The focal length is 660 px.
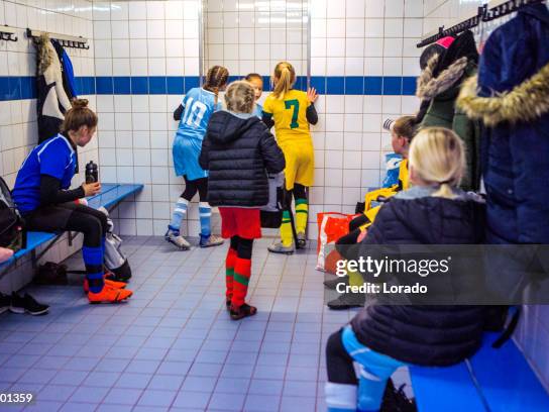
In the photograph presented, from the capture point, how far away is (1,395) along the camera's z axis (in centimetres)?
341

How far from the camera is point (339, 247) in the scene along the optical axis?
13.6ft

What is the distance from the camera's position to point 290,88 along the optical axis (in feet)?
19.2

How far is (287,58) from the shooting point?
687 centimetres

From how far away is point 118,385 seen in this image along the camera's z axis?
11.6 feet

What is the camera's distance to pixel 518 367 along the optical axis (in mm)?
2565

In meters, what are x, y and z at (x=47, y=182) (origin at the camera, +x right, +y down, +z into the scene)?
(-1.52, -0.16, 4.46)

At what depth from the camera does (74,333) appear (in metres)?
4.24

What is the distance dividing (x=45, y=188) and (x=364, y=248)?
8.82ft

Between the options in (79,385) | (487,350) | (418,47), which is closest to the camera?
(487,350)

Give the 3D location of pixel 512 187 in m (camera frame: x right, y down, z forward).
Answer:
(0.83, -0.06, 2.32)

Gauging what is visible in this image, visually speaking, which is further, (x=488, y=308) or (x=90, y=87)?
(x=90, y=87)

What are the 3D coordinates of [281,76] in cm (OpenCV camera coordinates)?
(6, -112, 576)

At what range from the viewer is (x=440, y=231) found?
2.35 metres

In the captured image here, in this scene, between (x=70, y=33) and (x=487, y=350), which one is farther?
(x=70, y=33)

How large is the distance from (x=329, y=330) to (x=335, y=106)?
2.59m

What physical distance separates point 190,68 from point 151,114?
1.94 ft

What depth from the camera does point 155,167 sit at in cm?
652

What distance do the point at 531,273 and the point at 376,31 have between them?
162 inches

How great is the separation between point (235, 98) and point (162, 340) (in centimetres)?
158

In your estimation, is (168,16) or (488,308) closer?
(488,308)

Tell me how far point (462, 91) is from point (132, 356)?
2437 mm

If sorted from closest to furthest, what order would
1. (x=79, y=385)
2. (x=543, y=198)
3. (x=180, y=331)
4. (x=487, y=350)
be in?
1. (x=543, y=198)
2. (x=487, y=350)
3. (x=79, y=385)
4. (x=180, y=331)
